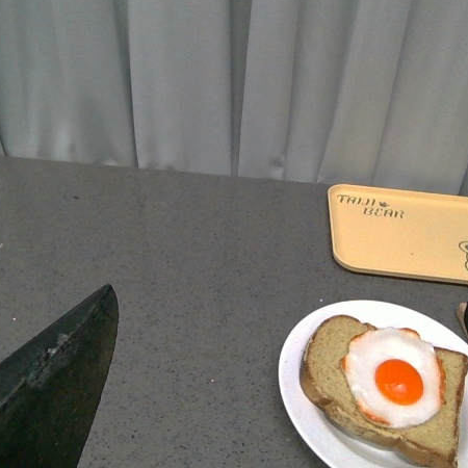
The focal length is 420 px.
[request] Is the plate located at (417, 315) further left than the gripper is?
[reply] No.
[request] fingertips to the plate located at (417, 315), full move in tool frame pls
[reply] 17.8 cm to the right, 25.4 cm down and 27.2 cm forward.
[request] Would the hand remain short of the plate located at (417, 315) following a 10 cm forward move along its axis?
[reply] Yes.
